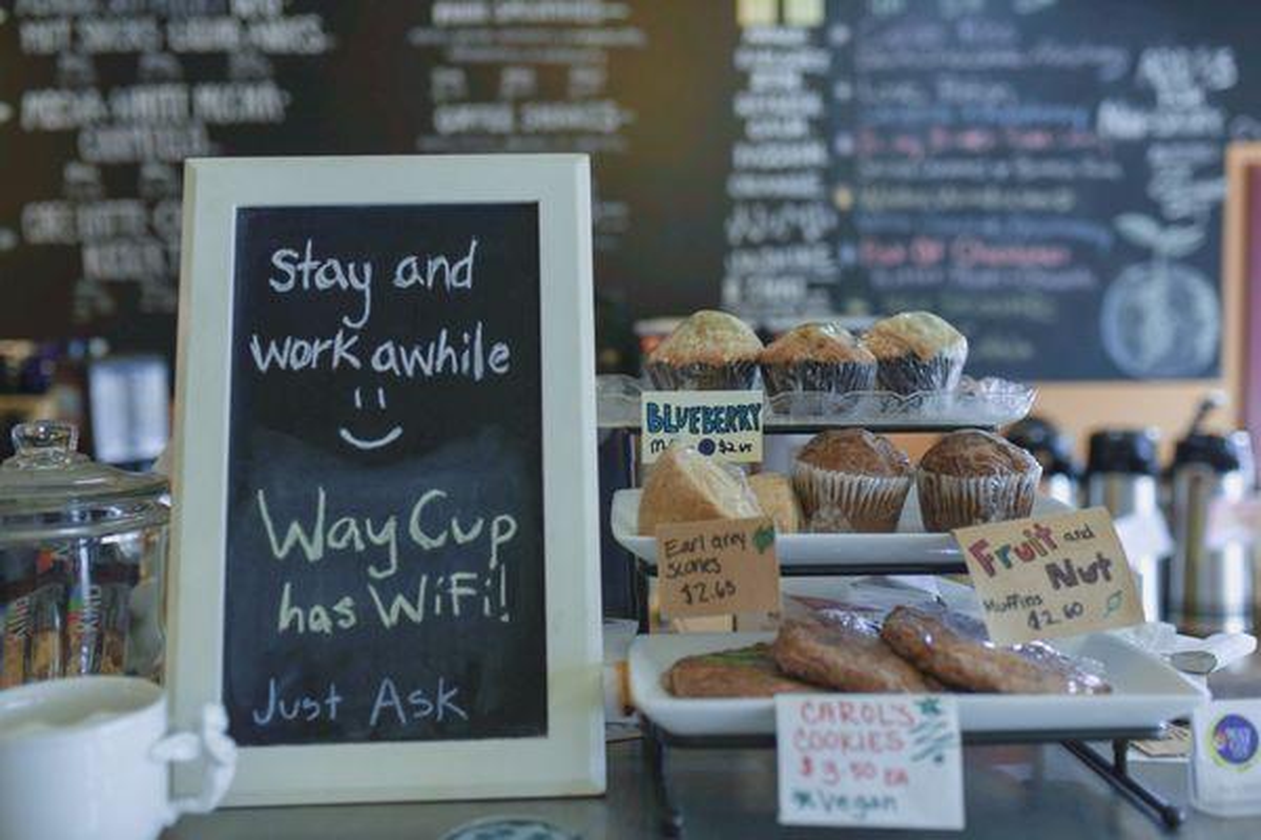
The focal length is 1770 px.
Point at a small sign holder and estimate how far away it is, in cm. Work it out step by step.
Position in the image: (387, 465)
Opposite edges: (381, 162), (400, 799)
Span in the image = sqrt((400 - 381)**2 + (799 - 162)**2) = 637 px
Actual span ~ 40.6 cm
Depth = focal length * actual span / span in the image = 1770 * 40.6 / 637 = 112.8 cm
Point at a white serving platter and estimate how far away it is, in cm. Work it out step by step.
Position in the image: (976, 712)
Opposite edges: (631, 687), (1203, 696)
Span in the image = sqrt((1203 - 631)**2 + (696 - 687)**2) = 572 px
Actual span ~ 34.2 cm
Depth = focal length * actual span / span in the image = 1770 * 34.2 / 572 = 105.8 cm
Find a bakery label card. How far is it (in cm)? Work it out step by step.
Position in the image: (869, 761)
Opposite edges: (778, 752), (961, 769)
Span in the image = sqrt((961 - 778)**2 + (769 - 752)**2) = 184 px
Actual span ~ 10.7 cm
Depth = focal length * actual span / span in the image = 1770 * 10.7 / 184 = 102.9 cm
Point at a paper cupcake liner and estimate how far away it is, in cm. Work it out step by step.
Position in the image: (974, 498)
Opposite edges: (919, 502), (1037, 490)
Span in the image = sqrt((1037 - 919)**2 + (502 - 490)**2) = 119 px
Actual span ~ 8.1 cm
Depth = focal length * actual span / span in the image = 1770 * 8.1 / 119 = 120.5 cm
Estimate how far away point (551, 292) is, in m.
1.153
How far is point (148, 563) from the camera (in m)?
1.249
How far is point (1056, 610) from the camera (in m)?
1.105
